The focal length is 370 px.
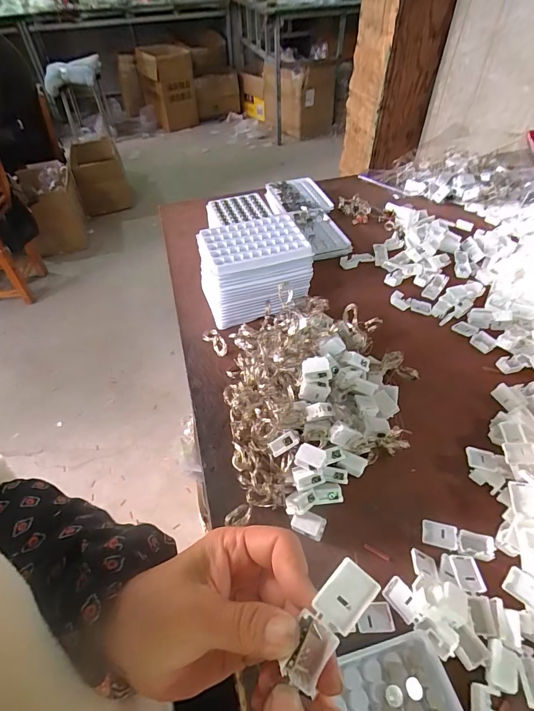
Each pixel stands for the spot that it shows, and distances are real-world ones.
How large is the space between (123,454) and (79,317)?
85.7 cm

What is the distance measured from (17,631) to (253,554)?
0.399 feet

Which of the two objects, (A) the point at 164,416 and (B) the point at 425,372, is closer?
(B) the point at 425,372

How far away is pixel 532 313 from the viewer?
0.475m

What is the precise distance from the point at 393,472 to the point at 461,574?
0.318 feet

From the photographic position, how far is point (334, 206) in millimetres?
693

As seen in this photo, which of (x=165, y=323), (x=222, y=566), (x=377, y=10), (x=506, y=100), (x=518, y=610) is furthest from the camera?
(x=165, y=323)

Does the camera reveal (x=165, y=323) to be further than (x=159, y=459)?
Yes

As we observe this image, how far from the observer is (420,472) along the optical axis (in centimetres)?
36.7

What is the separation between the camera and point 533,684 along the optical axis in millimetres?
256

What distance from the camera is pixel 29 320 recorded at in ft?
5.316

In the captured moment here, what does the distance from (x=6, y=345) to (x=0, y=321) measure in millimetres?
153

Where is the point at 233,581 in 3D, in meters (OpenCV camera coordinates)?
(-0.019, 0.127, 0.202)

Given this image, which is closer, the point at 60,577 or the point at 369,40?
the point at 60,577

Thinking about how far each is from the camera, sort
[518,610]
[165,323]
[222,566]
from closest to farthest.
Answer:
[222,566] < [518,610] < [165,323]

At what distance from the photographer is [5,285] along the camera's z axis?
1.836 metres

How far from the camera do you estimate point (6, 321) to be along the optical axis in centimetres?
158.4

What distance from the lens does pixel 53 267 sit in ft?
6.086

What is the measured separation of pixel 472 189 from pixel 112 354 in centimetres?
137.8

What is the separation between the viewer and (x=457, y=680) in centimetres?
25.3

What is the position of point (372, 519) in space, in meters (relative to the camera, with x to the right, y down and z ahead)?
(0.096, 0.151, 0.337)

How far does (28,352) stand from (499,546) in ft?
5.536

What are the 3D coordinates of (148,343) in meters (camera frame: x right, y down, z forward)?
(-0.522, -0.047, 1.601)
